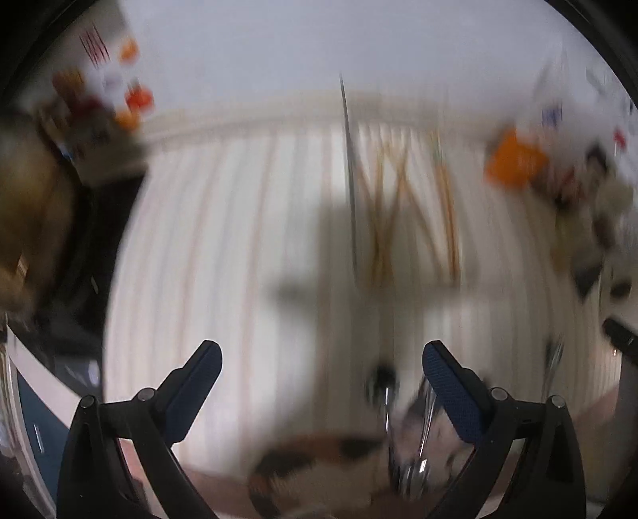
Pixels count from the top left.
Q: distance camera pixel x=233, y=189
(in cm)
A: 28.3 cm.
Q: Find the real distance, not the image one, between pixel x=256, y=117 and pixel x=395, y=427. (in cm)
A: 43.6 cm.
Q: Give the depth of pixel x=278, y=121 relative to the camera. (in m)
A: 0.319 m.
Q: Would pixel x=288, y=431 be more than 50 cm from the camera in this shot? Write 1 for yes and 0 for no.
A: 0
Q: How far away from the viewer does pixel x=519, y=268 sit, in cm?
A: 24.1 cm.
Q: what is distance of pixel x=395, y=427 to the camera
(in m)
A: 0.195 m.
